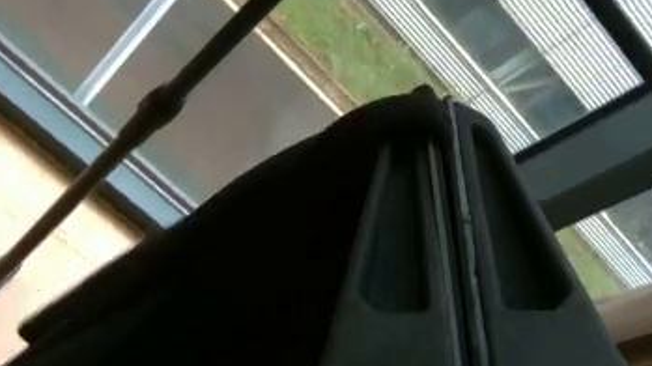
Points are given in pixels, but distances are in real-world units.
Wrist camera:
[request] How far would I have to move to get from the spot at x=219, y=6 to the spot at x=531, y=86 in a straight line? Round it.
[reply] 62 centimeters.
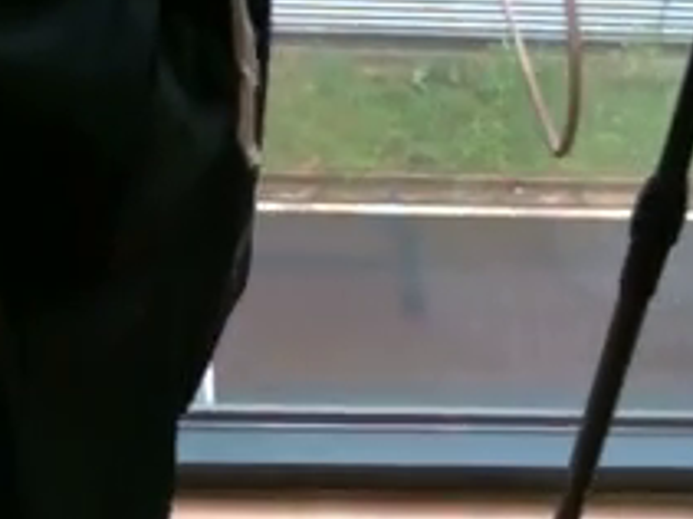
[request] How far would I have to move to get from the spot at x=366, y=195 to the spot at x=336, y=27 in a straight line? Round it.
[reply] 23 centimeters.
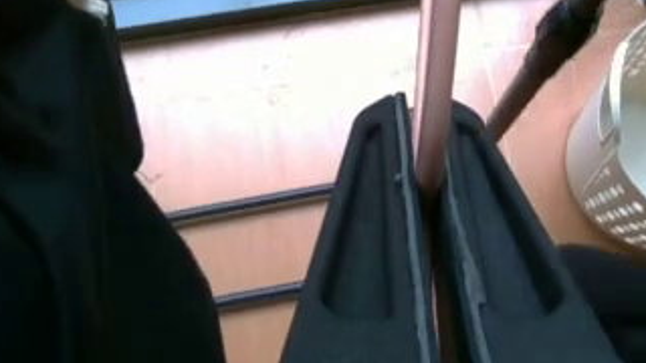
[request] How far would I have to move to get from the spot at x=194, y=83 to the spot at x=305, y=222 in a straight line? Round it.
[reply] 35 centimeters.
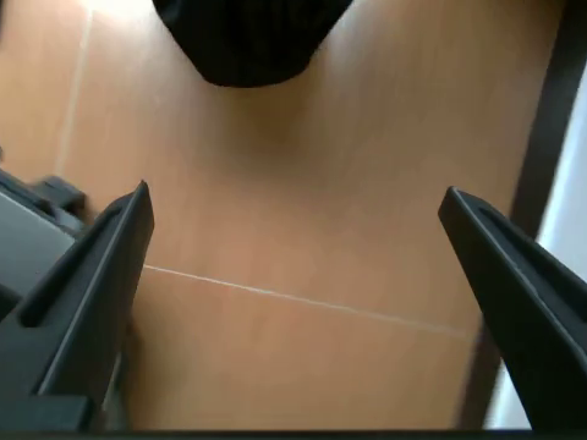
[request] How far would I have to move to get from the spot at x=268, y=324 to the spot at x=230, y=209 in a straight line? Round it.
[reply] 20 centimeters.
